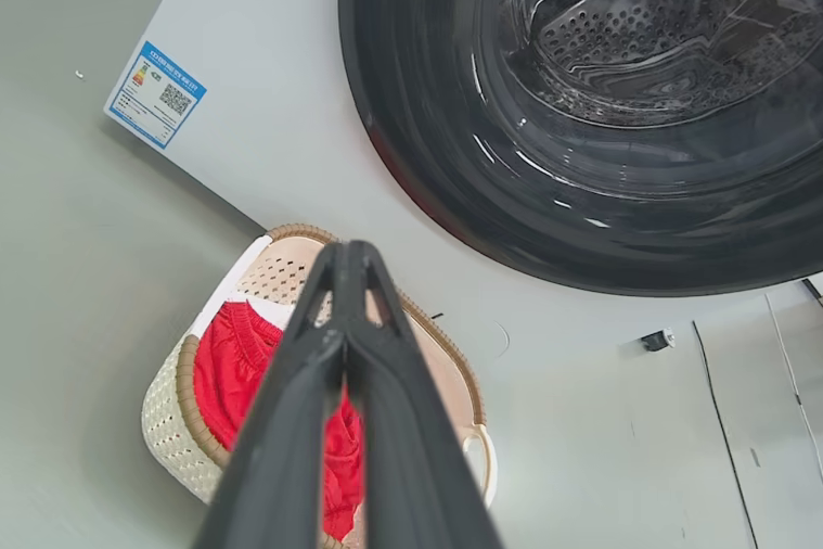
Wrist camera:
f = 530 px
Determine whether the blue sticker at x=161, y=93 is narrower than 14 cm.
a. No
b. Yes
b.
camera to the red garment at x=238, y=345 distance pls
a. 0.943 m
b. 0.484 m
b.
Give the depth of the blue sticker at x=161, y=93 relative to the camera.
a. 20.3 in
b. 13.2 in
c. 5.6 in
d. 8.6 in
a.
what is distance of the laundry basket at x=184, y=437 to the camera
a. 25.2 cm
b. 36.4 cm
b.
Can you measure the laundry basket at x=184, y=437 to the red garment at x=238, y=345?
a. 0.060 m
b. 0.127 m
b.
